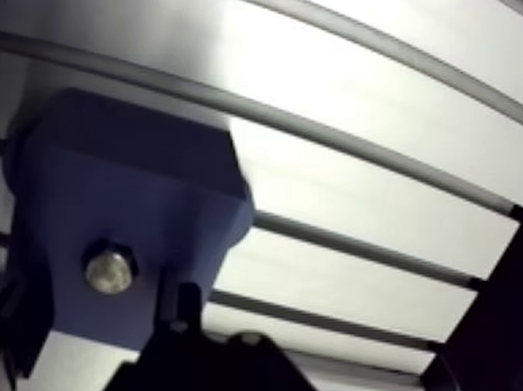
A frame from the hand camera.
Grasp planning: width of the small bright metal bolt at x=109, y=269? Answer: 0.6 inches
